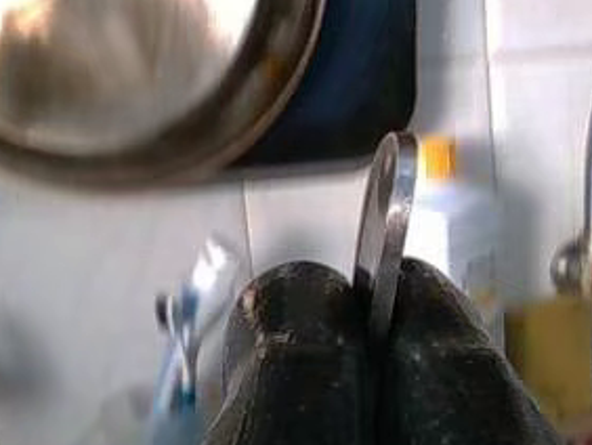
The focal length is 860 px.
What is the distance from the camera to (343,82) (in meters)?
0.547

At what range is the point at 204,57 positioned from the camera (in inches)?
18.89

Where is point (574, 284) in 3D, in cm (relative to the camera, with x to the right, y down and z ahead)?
(21.4, 4.8, 65.0)

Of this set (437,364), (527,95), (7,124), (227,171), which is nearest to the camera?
(437,364)

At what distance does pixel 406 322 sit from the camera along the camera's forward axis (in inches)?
3.27

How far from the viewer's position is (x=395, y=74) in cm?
56.1

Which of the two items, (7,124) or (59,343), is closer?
(7,124)

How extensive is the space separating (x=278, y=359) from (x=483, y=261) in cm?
49.2

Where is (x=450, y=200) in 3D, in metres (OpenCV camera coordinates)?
(0.097, -0.014, 0.535)

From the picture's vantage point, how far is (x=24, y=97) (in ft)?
1.584

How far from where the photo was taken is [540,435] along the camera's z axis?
0.219 ft

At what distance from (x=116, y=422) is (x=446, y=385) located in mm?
493

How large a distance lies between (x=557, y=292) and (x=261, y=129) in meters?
0.290

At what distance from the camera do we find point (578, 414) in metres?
0.649

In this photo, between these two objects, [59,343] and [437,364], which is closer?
[437,364]

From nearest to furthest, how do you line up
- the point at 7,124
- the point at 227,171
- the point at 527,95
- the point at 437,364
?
the point at 437,364, the point at 7,124, the point at 227,171, the point at 527,95

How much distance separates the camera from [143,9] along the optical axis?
47.3 cm

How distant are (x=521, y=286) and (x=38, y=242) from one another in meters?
0.365

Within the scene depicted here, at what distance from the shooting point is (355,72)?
54.8 cm

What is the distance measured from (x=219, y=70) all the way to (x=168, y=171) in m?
0.078

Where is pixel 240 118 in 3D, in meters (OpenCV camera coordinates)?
(-0.035, -0.064, 0.522)

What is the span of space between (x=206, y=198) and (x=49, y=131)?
0.424 ft
